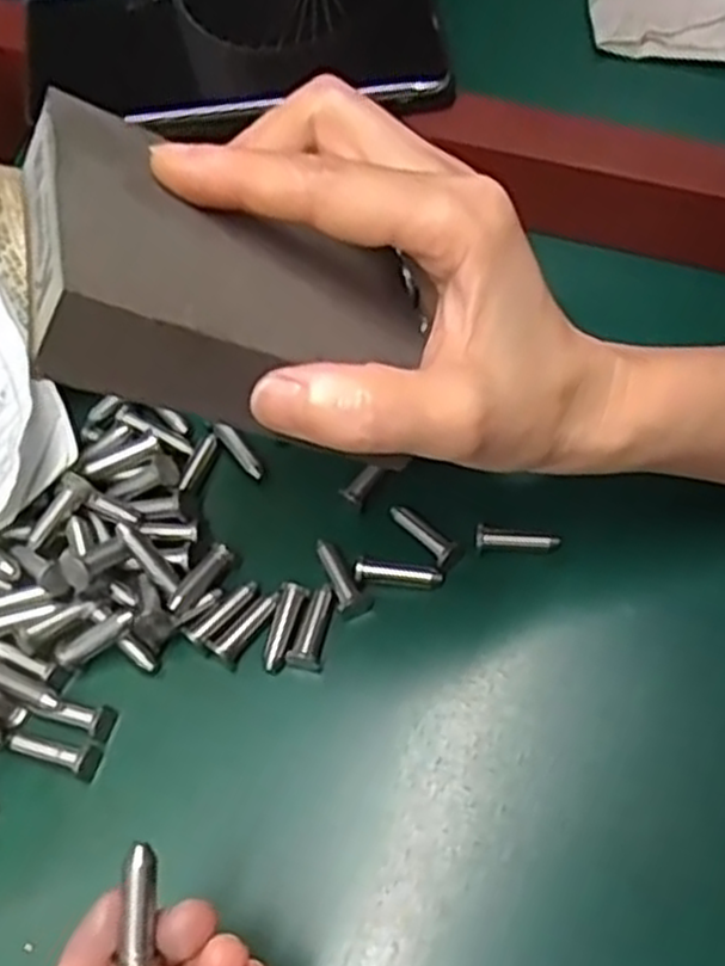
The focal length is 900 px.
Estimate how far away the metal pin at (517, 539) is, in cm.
32.1
